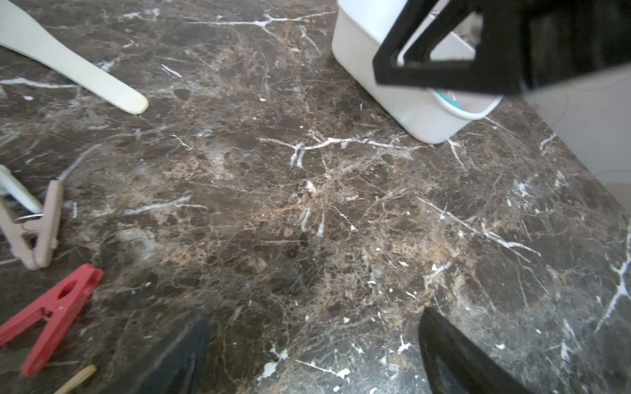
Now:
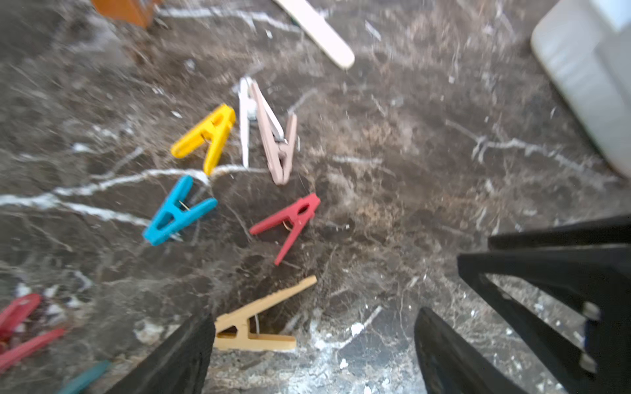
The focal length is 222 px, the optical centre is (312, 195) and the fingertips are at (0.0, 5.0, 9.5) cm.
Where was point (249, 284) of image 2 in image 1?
out of view
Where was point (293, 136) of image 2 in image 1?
[51, 206]
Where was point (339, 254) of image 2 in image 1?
[138, 321]
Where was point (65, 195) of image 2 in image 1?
out of view
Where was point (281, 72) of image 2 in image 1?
[47, 135]
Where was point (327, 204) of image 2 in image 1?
[119, 268]
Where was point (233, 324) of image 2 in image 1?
out of view
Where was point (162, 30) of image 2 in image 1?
out of view
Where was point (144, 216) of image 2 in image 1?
out of view
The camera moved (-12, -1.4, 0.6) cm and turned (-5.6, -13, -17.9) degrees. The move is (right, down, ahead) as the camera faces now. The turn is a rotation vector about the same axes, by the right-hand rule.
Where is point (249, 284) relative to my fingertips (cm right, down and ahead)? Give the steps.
Same point in image 1: out of view, so can't triangulate
Depth by eye ≈ 15.9 cm
Right of the camera ≈ -4.5 cm
Down from the camera ≈ 5.9 cm
From the fingertips = (right, down, depth) - fingertips = (-4.5, 5.9, 15.9) - (0.0, 5.0, 9.5) = (-4.5, 0.9, 6.4) cm
Between the fingers? no
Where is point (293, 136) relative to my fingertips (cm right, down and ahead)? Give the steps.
Same point in image 1: (51, 206)
Lens distortion: small
Without the rotation = (51, 206) rotated by (5.6, 13, 17.9) degrees = (154, 125)
Shift in x = 154 - 293 = -139 px
Pixels from centre = 154 - 312 = -158 px
Depth = (focal length * move right - pixels from centre * move ahead) / shift = (222 * (-12) - (-158) * 0.6) / (-139) = (-2664 - (-94.8)) / (-139) = -2569.2 / (-139) = 18.5 cm
Right of the camera ≈ -1.6 cm
Down from the camera ≈ -4.7 cm
From the fingertips = (right, down, depth) - fingertips = (-1.6, -4.7, 18.5) - (0.0, 5.0, 9.5) = (-1.6, -9.7, 9.0) cm
Between the fingers? no
